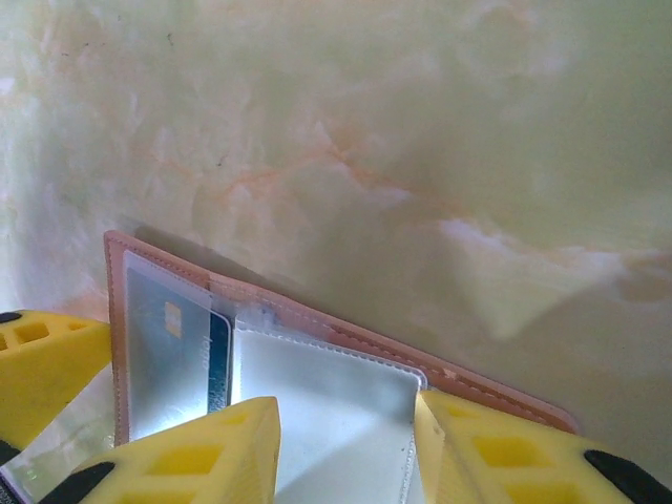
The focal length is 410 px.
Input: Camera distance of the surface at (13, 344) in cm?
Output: 14.6 cm
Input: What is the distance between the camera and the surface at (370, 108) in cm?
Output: 9.3 cm
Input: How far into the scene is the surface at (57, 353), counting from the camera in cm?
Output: 15.4 cm
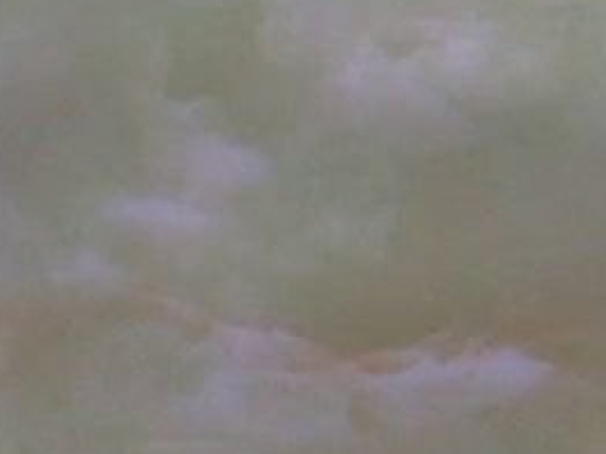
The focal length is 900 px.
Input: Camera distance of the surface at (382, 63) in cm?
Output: 8.9 cm
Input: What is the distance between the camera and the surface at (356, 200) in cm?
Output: 9.1 cm
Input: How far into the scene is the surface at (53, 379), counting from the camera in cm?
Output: 9.3 cm
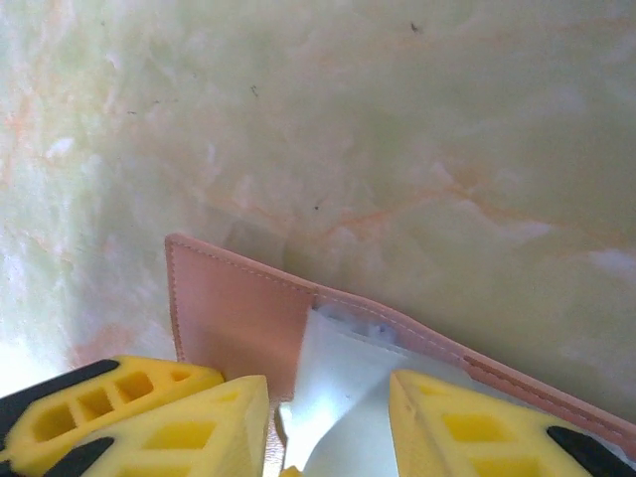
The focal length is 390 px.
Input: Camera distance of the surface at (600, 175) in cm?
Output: 7.9 cm
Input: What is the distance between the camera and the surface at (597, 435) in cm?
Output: 8.4 cm
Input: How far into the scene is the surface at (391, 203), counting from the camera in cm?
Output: 10.4 cm
